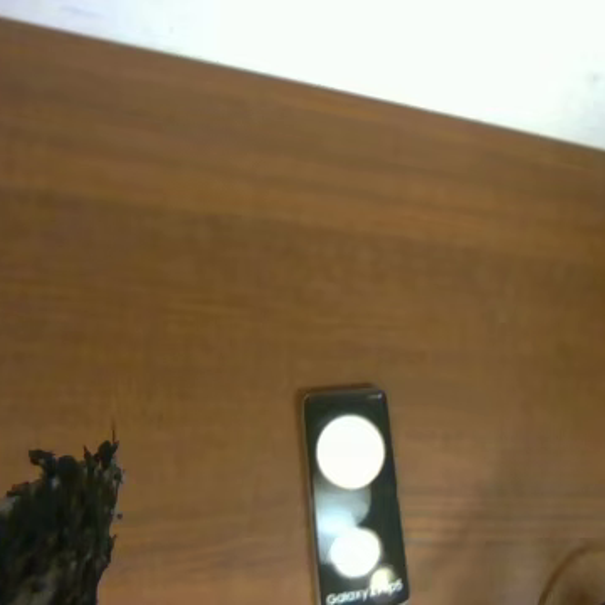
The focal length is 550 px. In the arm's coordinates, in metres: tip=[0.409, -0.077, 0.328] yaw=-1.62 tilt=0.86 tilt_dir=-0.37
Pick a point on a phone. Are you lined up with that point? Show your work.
Phone: at (362, 572)
Going straight down, the gripper lands at: (219, 496)
Gap right in the image: about 0.111 m
Gap up in the image: about -0.054 m
Image right, in the arm's axes = (cos(yaw), sin(yaw)) = (cos(-1.62), sin(-1.62)) = (-0.049, -0.999)
Image up, in the arm's axes = (-sin(yaw), cos(yaw)) = (0.999, -0.049)
Move = gap right * image right + gap up * image up = 0.111 * (-0.049, -0.999) + (-0.054) * (0.999, -0.049) = (-0.059, -0.108) m
Target = tip + move = (0.409, -0.077) + (-0.059, -0.108) = (0.350, -0.185) m
Length of the move = sqrt((-0.059)^2 + (-0.108)^2) = 0.123 m
Lined up (within 0.02 m)? 0.123 >= 0.02, so no
